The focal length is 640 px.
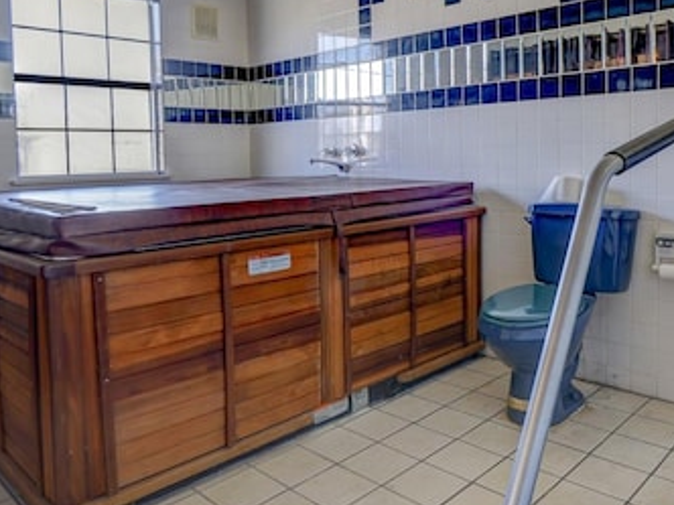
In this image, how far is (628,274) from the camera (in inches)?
115

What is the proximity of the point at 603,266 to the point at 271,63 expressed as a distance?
3.02 m

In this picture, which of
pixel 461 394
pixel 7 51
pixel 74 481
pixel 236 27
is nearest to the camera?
pixel 74 481

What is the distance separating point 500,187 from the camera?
344 cm

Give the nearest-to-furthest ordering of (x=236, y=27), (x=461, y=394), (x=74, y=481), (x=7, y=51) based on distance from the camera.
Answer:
(x=74, y=481) → (x=461, y=394) → (x=7, y=51) → (x=236, y=27)

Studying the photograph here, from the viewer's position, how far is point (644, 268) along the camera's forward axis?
116 inches

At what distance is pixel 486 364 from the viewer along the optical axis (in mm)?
3564

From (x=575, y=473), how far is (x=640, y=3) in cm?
204

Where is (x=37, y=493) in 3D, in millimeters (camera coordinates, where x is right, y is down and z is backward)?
(-981, 784, -2273)

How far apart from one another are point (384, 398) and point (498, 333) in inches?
28.7

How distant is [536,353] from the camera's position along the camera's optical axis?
8.66ft

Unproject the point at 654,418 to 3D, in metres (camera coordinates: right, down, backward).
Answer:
(1.38, 0.71, -2.80)

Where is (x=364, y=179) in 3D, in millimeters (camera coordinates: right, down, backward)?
(180, -469, -4008)

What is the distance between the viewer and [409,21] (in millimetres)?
3744

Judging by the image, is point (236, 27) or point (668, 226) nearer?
point (668, 226)

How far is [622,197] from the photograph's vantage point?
9.70 ft

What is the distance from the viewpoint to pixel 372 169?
4102 mm

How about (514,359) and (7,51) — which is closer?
(514,359)

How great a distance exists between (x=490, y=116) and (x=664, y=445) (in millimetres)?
1783

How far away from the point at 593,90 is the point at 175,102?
2924 millimetres

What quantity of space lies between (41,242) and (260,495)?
1146 mm

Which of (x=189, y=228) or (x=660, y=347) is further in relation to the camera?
(x=660, y=347)

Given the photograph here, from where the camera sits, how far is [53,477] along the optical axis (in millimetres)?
2151
